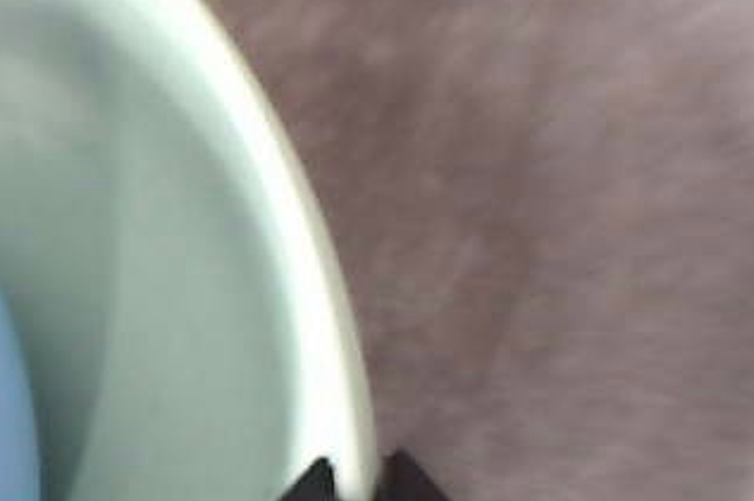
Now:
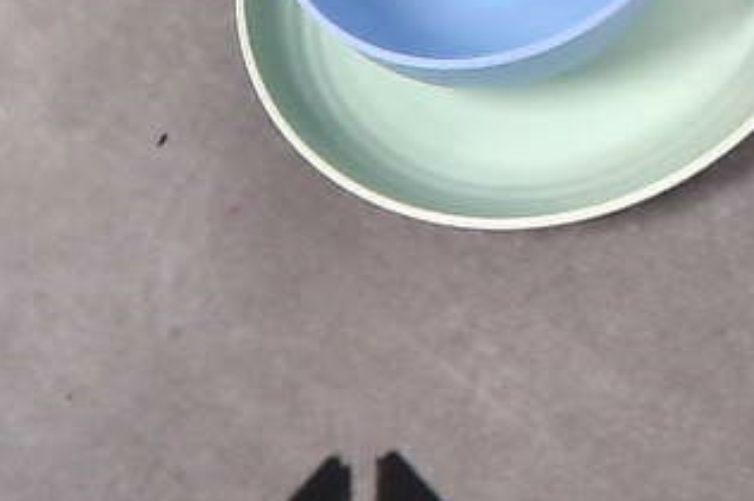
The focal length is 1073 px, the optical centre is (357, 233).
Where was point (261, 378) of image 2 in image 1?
out of view
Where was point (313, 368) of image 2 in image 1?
out of view
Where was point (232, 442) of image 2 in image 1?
out of view
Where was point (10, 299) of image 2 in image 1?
out of view
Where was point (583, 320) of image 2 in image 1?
out of view
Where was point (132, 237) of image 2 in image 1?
out of view
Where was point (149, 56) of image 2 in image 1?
out of view
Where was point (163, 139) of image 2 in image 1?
out of view
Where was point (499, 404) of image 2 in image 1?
out of view
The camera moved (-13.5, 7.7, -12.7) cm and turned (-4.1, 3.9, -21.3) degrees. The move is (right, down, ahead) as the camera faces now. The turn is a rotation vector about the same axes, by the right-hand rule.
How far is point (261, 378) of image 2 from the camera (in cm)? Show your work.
Match in image 1: out of view, so can't triangulate
Depth by eye: about 35.6 cm
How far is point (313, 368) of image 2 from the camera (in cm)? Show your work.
Match in image 1: out of view, so can't triangulate
Depth by eye: about 35.2 cm
